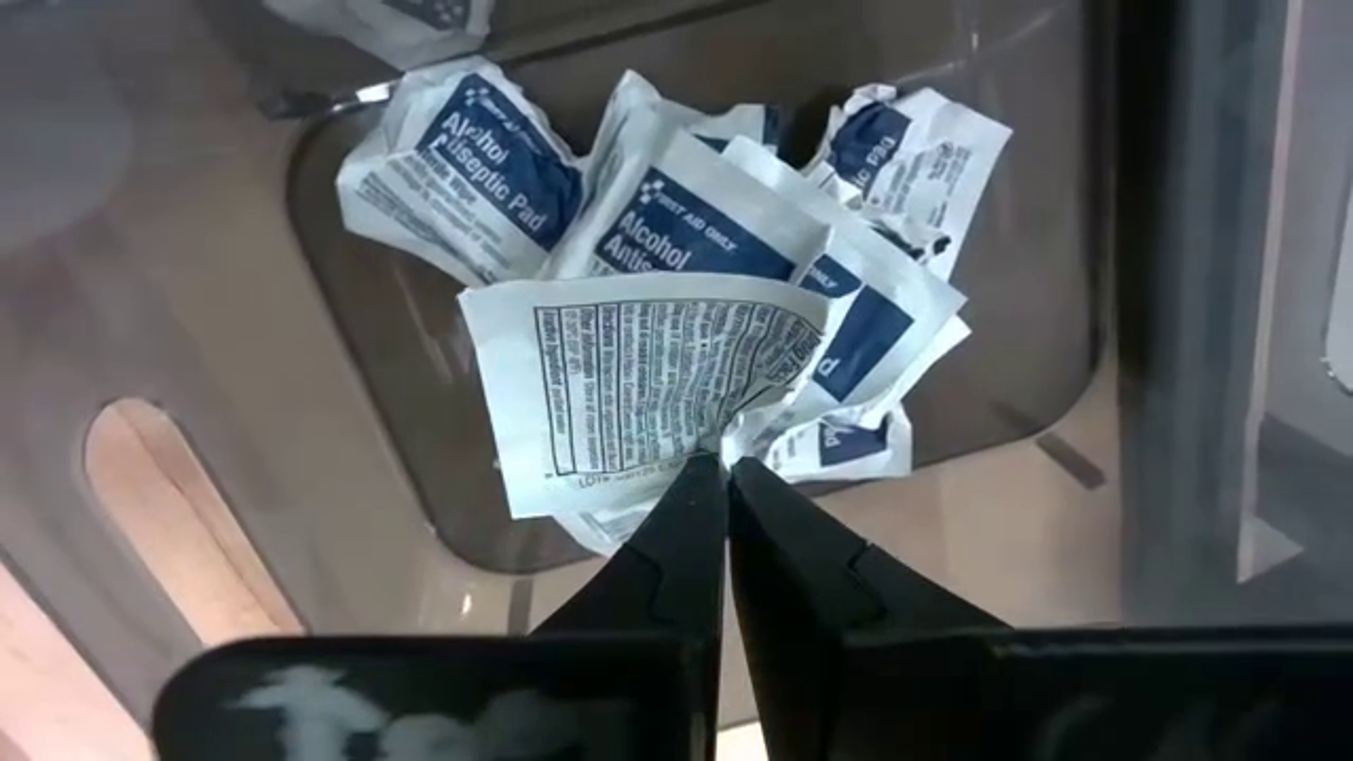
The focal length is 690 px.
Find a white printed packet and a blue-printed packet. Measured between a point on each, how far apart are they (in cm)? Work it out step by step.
White printed packet: pixel (457, 178), depth: about 13.3 cm
Blue-printed packet: pixel (683, 214), depth: about 11.7 cm
Gap in the image plane: about 4.5 cm
Depth gap = 13.3 - 11.7 = 1.6 cm
Distance = sqrt(gap in the image plane^2 + depth gap^2) = sqrt(4.5^2 + 1.6^2) = 4.8 cm
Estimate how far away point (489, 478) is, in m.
0.170
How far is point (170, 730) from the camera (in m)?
0.034
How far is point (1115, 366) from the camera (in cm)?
17.4
